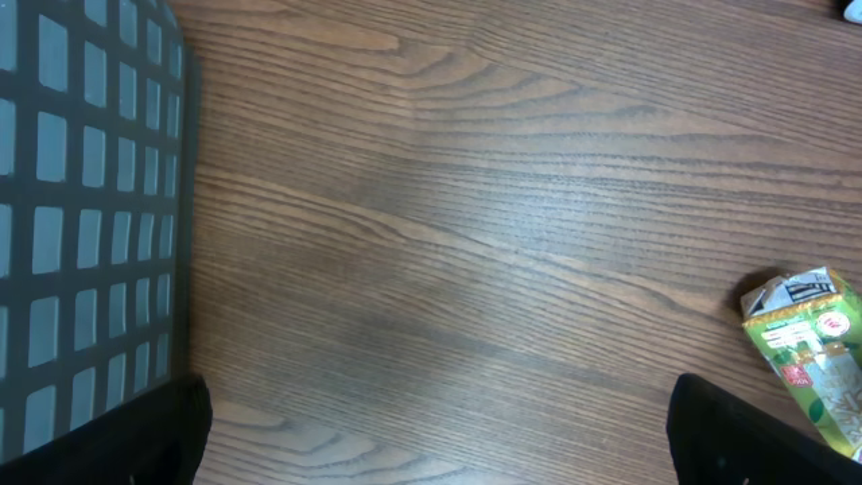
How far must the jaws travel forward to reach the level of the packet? About 150mm
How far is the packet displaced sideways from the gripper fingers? Right by 227mm
